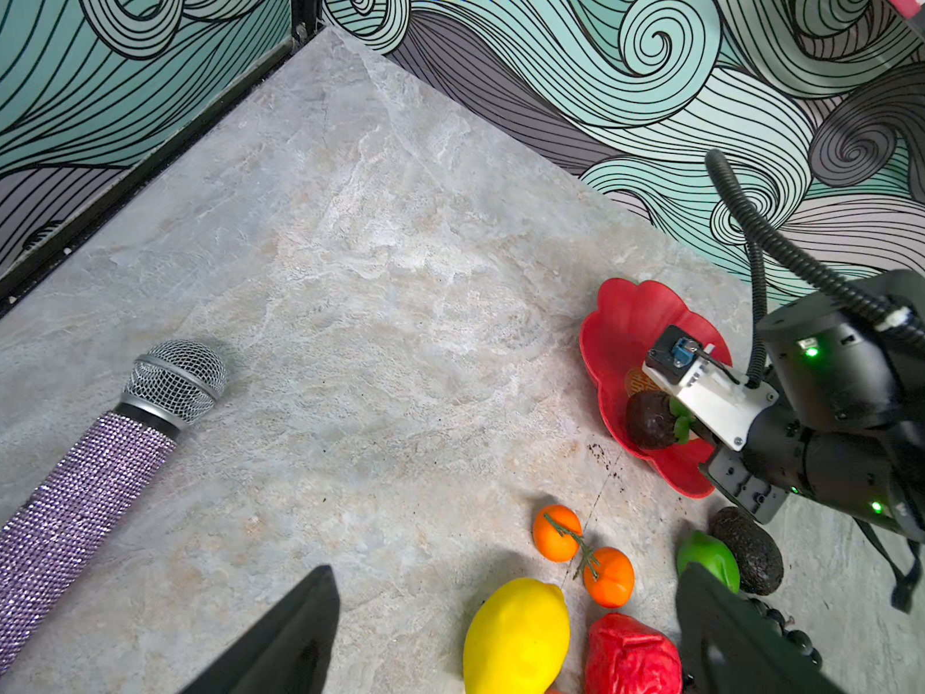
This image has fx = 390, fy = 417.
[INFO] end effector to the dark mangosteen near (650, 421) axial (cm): 26.1
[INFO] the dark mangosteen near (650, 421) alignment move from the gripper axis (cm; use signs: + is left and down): (-14.9, 14.3)
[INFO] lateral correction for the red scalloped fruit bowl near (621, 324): right
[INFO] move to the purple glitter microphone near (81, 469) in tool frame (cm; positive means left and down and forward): (23.1, 5.8, 10.6)
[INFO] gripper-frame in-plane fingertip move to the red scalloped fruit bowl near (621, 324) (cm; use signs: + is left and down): (-15.3, 10.3)
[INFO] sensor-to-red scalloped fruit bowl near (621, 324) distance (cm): 50.2
